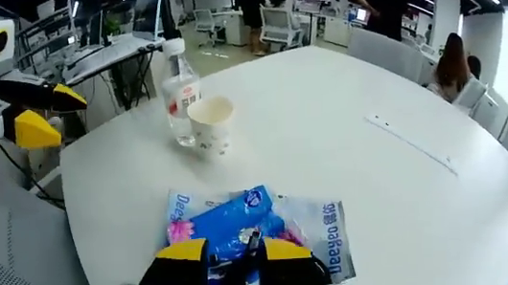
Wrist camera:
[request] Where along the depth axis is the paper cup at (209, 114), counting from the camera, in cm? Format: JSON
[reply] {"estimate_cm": 29.3}
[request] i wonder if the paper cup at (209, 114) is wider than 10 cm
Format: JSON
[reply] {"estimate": false}
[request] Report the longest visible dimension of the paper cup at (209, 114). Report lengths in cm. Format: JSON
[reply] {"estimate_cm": 9.0}
